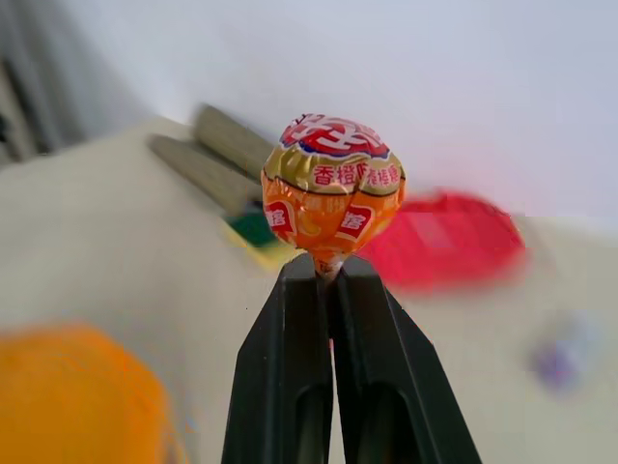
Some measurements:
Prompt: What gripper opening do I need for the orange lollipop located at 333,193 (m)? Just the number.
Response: 0.031

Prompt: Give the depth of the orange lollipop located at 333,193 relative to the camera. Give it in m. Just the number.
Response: 0.074

